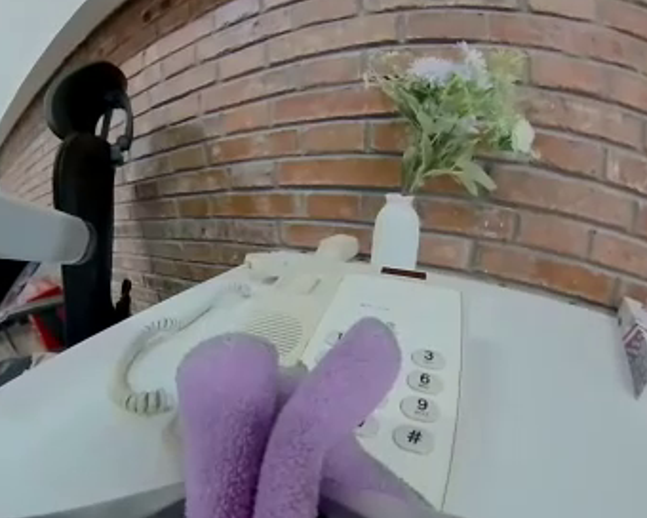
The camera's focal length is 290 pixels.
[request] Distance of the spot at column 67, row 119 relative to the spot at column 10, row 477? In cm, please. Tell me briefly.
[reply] About 52.9 centimetres.
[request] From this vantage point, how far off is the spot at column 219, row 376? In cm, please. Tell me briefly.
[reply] Approximately 8.6 centimetres.
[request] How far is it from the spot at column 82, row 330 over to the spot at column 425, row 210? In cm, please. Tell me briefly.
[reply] Roughly 62.7 centimetres in a straight line.
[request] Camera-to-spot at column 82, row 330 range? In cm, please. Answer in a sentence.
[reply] I'd say 38.5 centimetres.
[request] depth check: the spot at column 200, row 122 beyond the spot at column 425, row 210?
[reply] Yep
